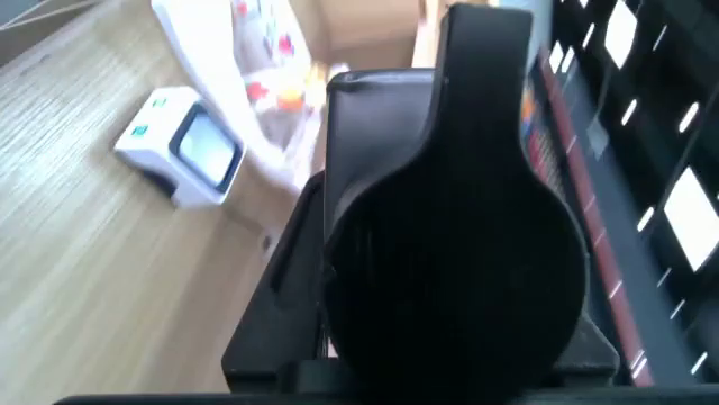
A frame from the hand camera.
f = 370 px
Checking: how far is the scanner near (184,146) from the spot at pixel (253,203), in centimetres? 21.6 centimetres.
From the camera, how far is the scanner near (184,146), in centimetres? 38.3 centimetres.
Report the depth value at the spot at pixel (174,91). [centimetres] 40.2 centimetres.
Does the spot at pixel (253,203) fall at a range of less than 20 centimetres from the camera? No.
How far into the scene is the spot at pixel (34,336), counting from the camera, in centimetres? 28.9 centimetres.
